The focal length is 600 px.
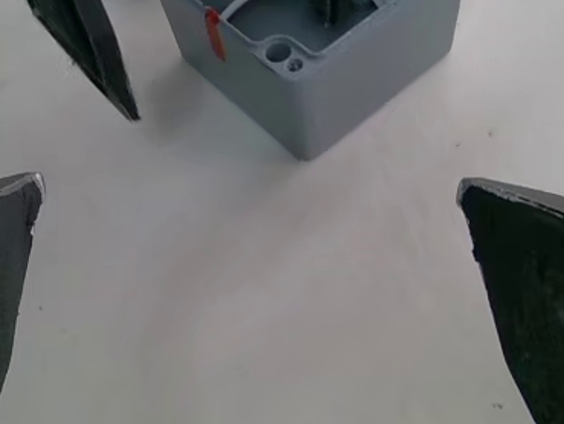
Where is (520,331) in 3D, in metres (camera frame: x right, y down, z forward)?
(0.034, 0.017, 0.091)

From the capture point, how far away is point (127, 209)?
0.20 meters

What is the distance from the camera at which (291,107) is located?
177 millimetres

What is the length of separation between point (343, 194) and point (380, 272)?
0.094 feet

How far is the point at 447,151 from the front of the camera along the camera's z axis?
7.62 inches

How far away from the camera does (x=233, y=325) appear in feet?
0.56

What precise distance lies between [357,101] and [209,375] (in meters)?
0.09

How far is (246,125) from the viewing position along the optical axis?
211 millimetres

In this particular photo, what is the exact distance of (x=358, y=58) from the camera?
0.17 metres

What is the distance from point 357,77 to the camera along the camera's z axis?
181mm

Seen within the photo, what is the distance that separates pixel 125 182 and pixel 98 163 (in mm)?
15

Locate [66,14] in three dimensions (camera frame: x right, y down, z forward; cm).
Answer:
(-6.1, -5.6, 16.1)

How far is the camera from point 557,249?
82 millimetres

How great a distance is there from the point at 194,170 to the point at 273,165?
2.7cm

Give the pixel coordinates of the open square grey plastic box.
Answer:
(325,41)
